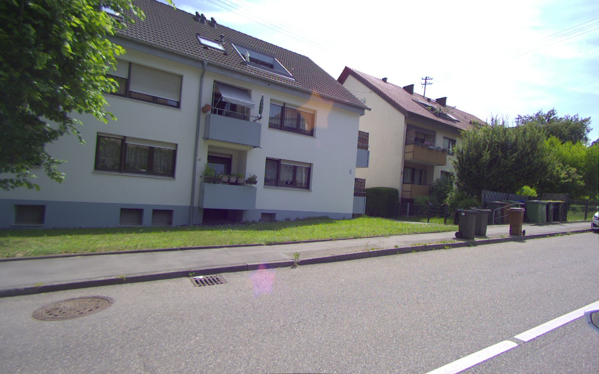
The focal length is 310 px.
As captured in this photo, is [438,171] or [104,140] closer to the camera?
[104,140]

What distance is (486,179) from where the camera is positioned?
1807 centimetres

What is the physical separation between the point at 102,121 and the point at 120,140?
32.6 inches

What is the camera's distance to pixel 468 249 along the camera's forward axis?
25.3ft

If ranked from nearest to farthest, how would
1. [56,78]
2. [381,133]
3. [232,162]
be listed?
1. [56,78]
2. [232,162]
3. [381,133]

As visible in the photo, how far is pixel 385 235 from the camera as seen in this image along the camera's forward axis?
863 cm

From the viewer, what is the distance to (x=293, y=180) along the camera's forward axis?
51.3 feet

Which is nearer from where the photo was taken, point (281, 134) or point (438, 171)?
point (281, 134)

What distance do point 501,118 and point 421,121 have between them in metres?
5.67

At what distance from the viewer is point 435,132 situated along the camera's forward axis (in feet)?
79.1

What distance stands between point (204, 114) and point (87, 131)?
4074 mm

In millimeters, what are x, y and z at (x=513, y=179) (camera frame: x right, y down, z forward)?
(12343, -545, 17901)

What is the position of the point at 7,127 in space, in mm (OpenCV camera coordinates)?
(-6139, -1235, 6400)

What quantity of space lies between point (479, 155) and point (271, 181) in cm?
1241

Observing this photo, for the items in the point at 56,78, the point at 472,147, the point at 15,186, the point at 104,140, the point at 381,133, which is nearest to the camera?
the point at 56,78

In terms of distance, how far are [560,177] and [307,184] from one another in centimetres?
2149

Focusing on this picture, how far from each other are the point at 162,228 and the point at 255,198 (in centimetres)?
605

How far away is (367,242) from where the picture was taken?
743 centimetres

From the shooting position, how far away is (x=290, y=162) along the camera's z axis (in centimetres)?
1577

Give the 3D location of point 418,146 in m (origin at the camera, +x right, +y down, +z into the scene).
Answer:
(8.18, -2.91, 21.56)

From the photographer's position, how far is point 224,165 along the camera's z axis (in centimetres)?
1482

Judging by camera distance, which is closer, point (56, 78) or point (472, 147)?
point (56, 78)

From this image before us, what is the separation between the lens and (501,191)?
17.0m
